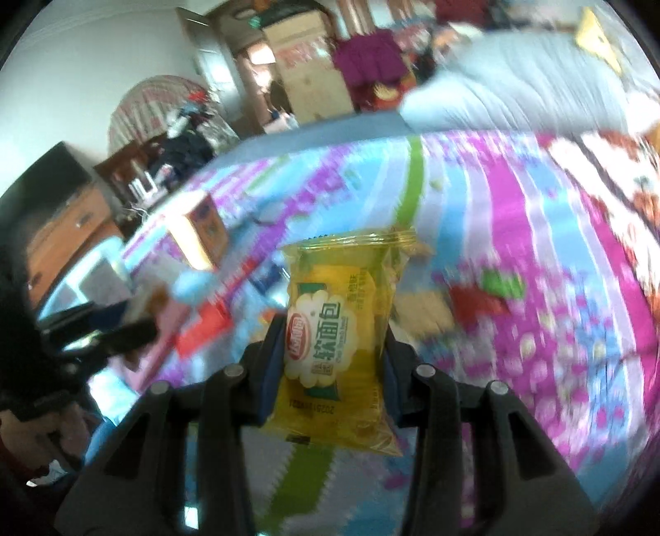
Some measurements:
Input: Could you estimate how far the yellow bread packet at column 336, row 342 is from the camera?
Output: 9.6 cm
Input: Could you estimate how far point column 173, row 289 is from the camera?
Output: 44.7 cm
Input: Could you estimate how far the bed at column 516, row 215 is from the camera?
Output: 33.7 cm
